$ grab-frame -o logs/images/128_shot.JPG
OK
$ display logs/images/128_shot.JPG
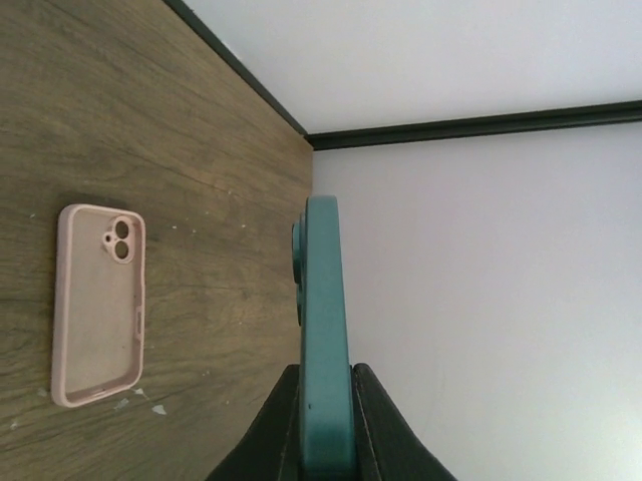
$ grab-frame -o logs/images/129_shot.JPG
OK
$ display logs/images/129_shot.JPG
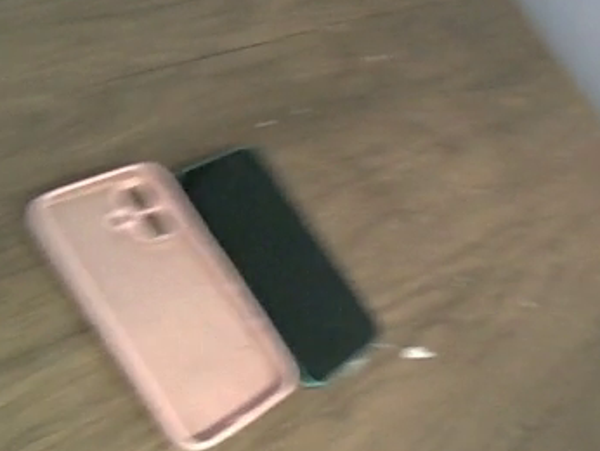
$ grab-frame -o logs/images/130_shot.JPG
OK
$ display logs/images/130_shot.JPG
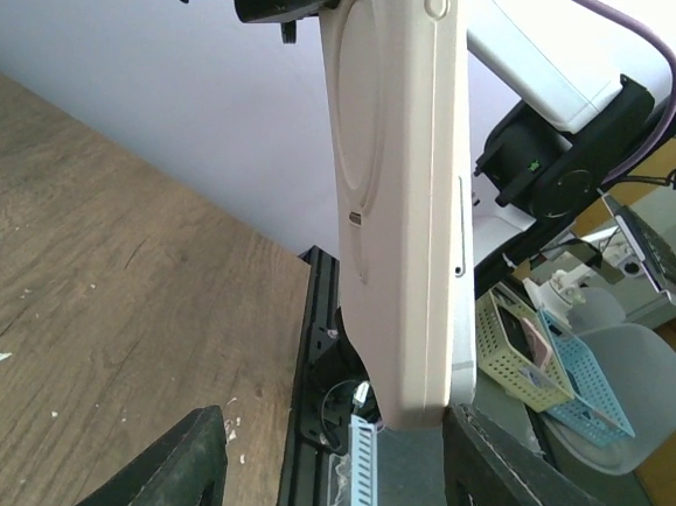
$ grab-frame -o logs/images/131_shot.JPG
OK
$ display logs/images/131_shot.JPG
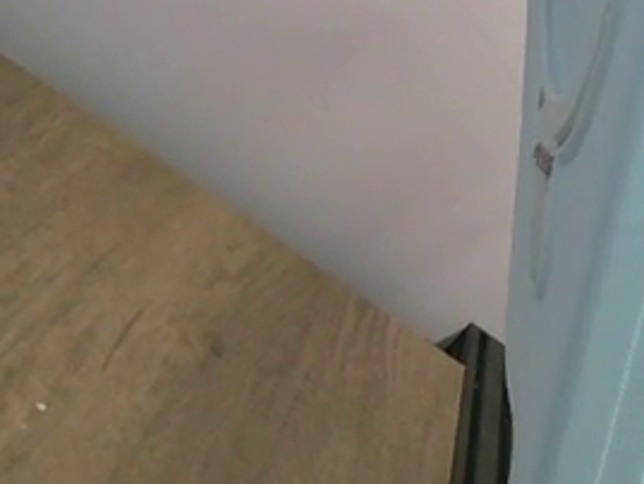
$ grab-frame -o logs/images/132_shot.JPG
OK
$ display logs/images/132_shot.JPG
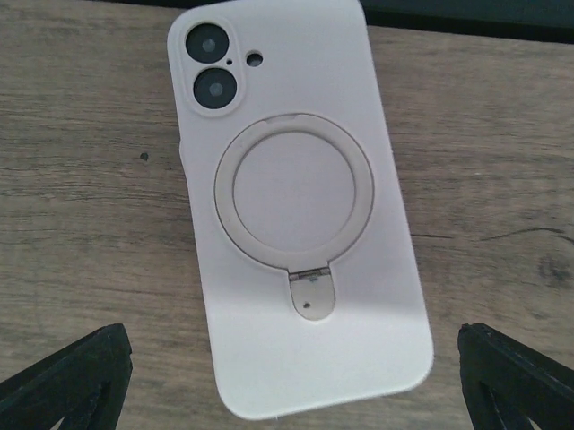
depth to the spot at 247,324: 119 millimeters
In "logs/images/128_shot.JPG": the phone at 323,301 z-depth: 74 millimeters
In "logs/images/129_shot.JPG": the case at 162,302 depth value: 364 millimeters
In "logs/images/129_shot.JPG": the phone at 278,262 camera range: 406 millimeters
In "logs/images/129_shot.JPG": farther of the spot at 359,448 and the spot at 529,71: the spot at 529,71
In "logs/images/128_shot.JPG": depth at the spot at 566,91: 651 millimeters
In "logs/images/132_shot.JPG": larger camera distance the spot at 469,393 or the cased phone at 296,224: the cased phone at 296,224
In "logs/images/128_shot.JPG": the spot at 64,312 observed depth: 282 millimeters
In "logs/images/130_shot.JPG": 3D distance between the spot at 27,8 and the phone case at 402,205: 821 millimeters
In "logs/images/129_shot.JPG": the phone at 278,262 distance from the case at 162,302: 76 millimeters
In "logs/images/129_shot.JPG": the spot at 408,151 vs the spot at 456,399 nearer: the spot at 456,399
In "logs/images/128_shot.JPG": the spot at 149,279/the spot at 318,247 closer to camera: the spot at 318,247
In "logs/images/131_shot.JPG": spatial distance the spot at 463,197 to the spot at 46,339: 377 millimeters
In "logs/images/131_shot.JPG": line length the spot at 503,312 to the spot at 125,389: 396 millimeters
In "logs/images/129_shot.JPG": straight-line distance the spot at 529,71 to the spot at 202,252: 437 millimeters
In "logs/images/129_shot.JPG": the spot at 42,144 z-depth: 382 millimeters
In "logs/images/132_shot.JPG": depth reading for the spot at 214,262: 122 millimeters
